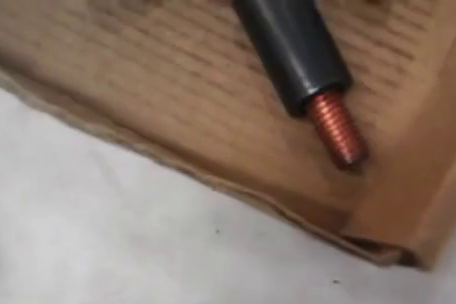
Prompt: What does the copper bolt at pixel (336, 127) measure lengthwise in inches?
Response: 0.8 inches

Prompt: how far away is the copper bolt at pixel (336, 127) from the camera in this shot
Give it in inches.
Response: 4.8 inches

